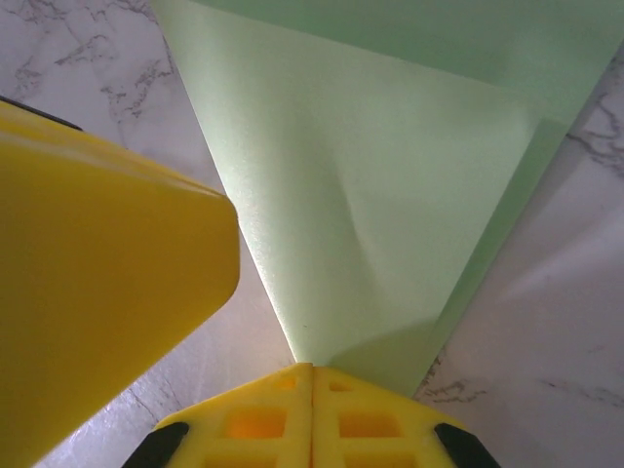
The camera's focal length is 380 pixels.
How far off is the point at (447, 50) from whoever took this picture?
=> 7 centimeters
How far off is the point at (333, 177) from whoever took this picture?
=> 9 centimeters
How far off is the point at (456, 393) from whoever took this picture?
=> 8 centimeters
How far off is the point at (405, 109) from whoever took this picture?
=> 8 centimeters
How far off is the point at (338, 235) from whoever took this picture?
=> 9 centimeters
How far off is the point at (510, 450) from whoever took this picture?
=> 8 centimeters
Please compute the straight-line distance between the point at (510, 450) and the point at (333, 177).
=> 7 centimeters
